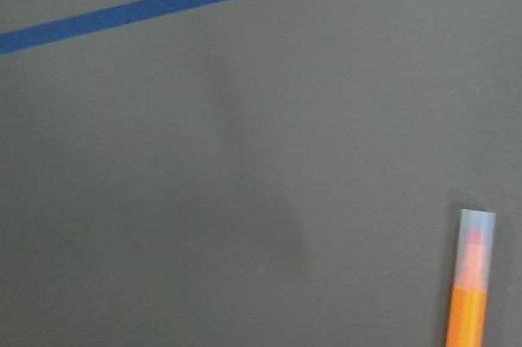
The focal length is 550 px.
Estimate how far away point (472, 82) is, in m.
0.274
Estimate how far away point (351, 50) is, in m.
0.274
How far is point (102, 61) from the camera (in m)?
0.271
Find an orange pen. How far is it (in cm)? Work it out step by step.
Location: (476, 228)
Edge pixels: (450, 306), (485, 309)
Span in pixels = sqrt((485 - 450)**2 + (309 - 306)**2) = 35 px
Real span ~ 1.6 cm
Distance from the camera = focal length * real span / span in pixels = 550 * 1.6 / 35 = 25.1 cm
